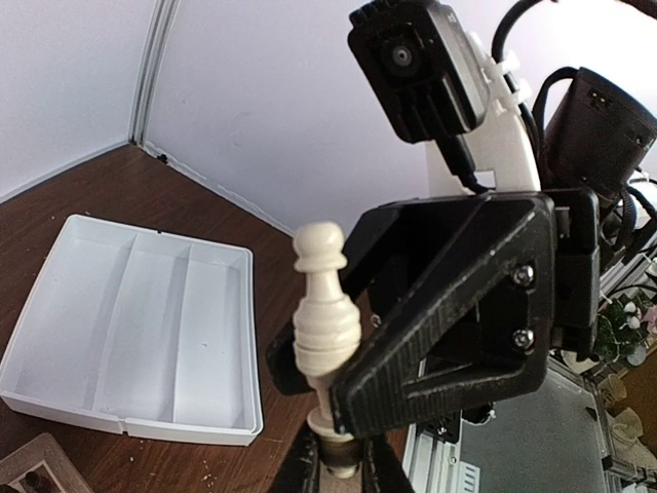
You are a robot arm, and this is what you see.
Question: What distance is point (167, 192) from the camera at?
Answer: ~56.2 centimetres

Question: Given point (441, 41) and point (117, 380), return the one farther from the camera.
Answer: Point (117, 380)

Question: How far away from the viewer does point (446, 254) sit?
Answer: ~8.9 centimetres

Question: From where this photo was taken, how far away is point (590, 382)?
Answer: ~69.7 centimetres

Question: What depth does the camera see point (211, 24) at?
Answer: ~51.8 centimetres

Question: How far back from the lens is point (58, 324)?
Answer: ~30.3 centimetres

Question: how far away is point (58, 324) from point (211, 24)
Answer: ~56.2 centimetres

